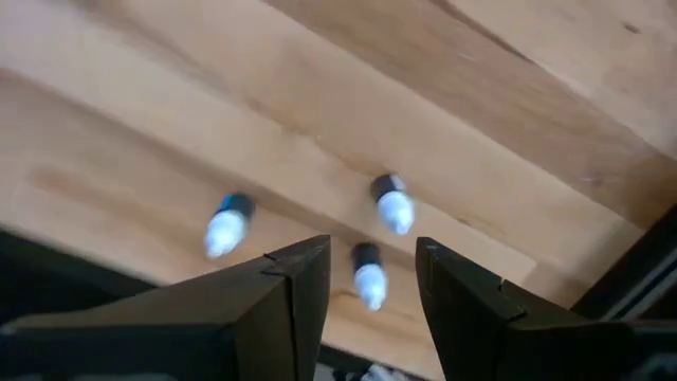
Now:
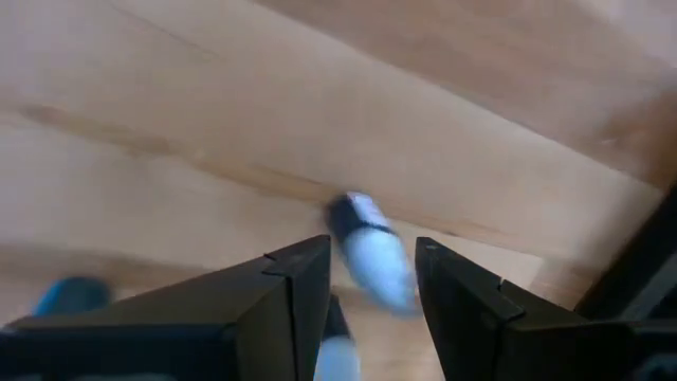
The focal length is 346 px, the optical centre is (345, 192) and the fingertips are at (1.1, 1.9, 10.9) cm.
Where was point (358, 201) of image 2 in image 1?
[397, 180]
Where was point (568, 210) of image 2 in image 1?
[559, 226]
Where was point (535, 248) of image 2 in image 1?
[533, 252]
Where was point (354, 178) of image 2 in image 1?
[398, 166]
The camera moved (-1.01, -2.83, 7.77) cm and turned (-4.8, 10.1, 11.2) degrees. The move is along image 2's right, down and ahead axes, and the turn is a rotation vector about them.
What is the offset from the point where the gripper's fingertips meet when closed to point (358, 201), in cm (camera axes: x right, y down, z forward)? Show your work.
Same point in image 1: (397, 180)
Lens distortion: small
Without the rotation = (397, 180) rotated by (4.8, -10.1, -11.2) degrees = (330, 147)
Disparity in y = 147 - 201 = -54 px
Pixels from centre = 147 - 192 = -45 px
Depth = (focal length * move down - pixels from centre * move ahead) / disparity = (346 * (-2.83) - (-45) * 7.77) / (-54) = (-979.18 - (-349.65)) / (-54) = -629.53 / (-54) = 11.7 cm
Right of the camera = (x - centre x) * depth / focal length = (358 - 345) * 11.7 / 346 = 0.4 cm
Down from the camera = (y - centre y) * depth / focal length = (201 - 192) * 11.7 / 346 = 0.3 cm
Offset = (right, down, depth) - fingertips = (0.4, 0.3, 11.7) - (1.1, 1.9, 10.9) = (-0.7, -1.6, 0.8) cm
Between the fingers? maybe
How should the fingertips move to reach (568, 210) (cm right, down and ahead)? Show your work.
Same point in image 1: (559, 226)
Lens distortion: small
Without the rotation = (559, 226) rotated by (4.8, -10.1, -11.2) degrees = (482, 162)
Disparity in x = 482 - 568 = -86 px
Pixels from centre = 482 - 345 = 137 px
Depth = (focal length * move right - pixels from centre * move ahead) / disparity = (346 * (-1.01) - 137 * 7.77) / (-86) = (-349.46 - 1064.49) / (-86) = -1413.95 / (-86) = 16.4 cm
Right of the camera = (x - centre x) * depth / focal length = (568 - 345) * 16.4 / 346 = 10.6 cm
Down from the camera = (y - centre y) * depth / focal length = (210 - 192) * 16.4 / 346 = 0.9 cm
Offset = (right, down, depth) - fingertips = (10.6, 0.9, 16.4) - (1.1, 1.9, 10.9) = (9.5, -1.0, 5.5) cm
Between the fingers? no
